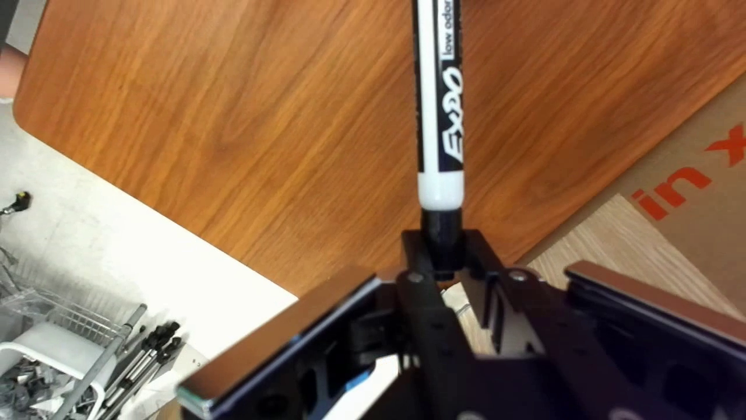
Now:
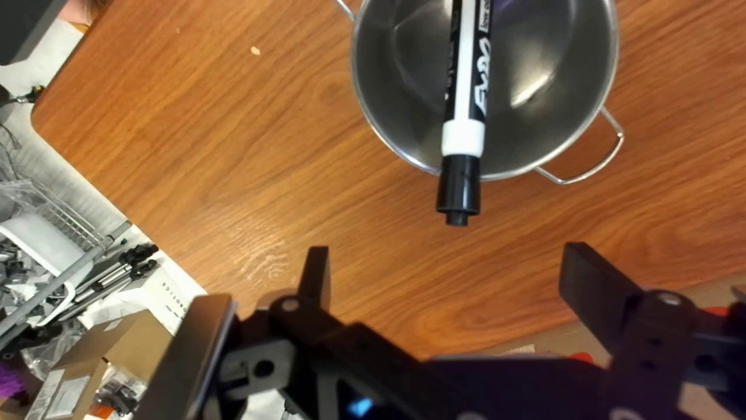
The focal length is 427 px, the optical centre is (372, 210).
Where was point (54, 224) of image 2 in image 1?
[67, 329]
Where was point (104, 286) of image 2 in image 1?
[132, 380]
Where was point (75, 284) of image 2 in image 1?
[102, 384]
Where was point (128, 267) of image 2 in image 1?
[153, 353]
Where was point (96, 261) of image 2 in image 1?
[119, 357]
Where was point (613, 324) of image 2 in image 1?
on the gripper
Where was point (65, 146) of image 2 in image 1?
[55, 135]
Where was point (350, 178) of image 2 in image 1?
[369, 55]
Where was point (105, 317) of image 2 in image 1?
[142, 414]
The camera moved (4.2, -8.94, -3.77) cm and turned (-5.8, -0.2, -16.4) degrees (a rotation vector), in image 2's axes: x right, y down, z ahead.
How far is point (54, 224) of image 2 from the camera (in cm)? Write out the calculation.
In image 1: (67, 329)
Lens distortion: small
Corrected for the turn = (67, 329) rotated by (5.8, 0.2, 16.4) degrees = (58, 195)
Shift in y = 195 − 224 = -29 px
Pixels from centre = 195 − 210 = -15 px
Depth = (focal length × move down − pixels from centre × move ahead) ÷ shift = (427 × (-8.94) − (-15) × (-3.77)) ÷ (-29) = (-3817.38 − 56.55) ÷ (-29) = -3873.93 ÷ (-29) = 133.6 cm
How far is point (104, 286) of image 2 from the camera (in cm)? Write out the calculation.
In image 1: (132, 380)
Lens distortion: small
Corrected for the turn = (132, 380) rotated by (5.8, 0.2, 16.4) degrees = (109, 261)
Shift in y = 261 − 286 = -25 px
Pixels from centre = 261 − 210 = 51 px
Depth = (focal length × move down − pixels from centre × move ahead) ÷ shift = (427 × (-8.94) − 51 × (-3.77)) ÷ (-25) = (-3817.38 − (-192.27)) ÷ (-25) = -3625.11 ÷ (-25) = 145.0 cm
